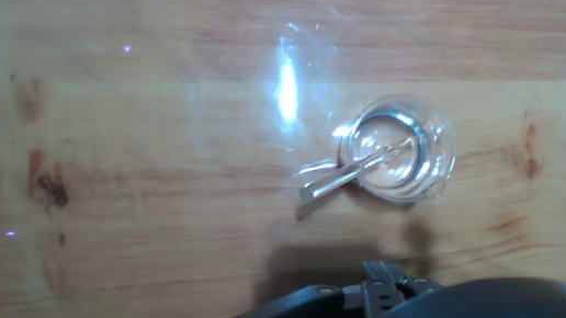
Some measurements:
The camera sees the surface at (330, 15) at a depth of 466 mm.
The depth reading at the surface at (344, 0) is 466 mm.
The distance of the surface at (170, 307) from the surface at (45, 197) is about 155 mm.
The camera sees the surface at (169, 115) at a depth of 469 mm.
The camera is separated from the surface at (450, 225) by 466 mm.
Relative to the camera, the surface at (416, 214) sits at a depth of 467 mm.
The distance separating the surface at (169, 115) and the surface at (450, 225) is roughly 284 mm.
